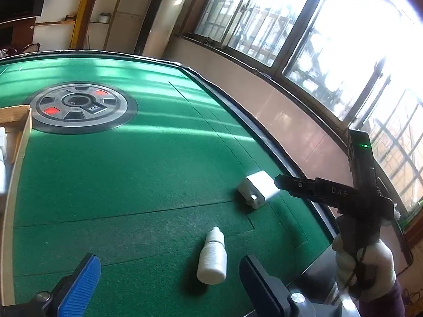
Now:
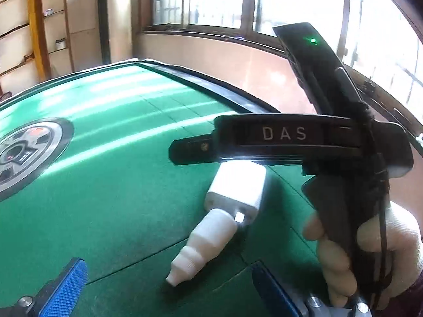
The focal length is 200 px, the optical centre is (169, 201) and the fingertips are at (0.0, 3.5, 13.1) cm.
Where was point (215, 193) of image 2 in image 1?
[247, 180]
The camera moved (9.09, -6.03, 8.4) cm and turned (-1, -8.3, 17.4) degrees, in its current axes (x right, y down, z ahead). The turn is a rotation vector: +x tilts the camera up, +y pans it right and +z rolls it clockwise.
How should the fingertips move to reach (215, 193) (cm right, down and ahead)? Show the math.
In image 1: (247, 180)
Lens distortion: too large to triangulate
Depth by eye ≈ 16.1 cm
Right of the camera = (x - centre x) * depth / focal length = (215 - 169) * 16.1 / 200 = 3.7 cm
Down from the camera = (y - centre y) * depth / focal length = (193 - 201) * 16.1 / 200 = -0.6 cm
From the fingertips = (right, down, depth) - fingertips = (3.7, -0.6, 16.1) - (0.0, 3.5, 13.1) = (3.7, -4.1, 3.0) cm
Between the fingers? no
